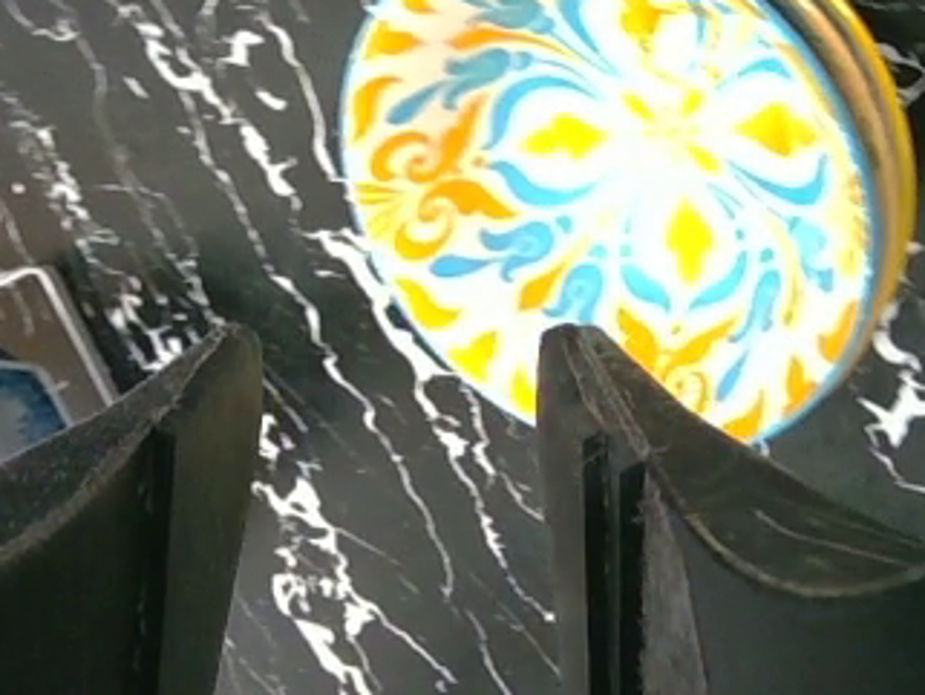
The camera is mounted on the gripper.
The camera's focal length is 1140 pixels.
Which side of the rack near x=18, y=312 would you tap to send it away from the middle of the picture, right or left?
right

Moving the rack near x=18, y=312 which way, right or left, would make it more off-centre in the picture?
left

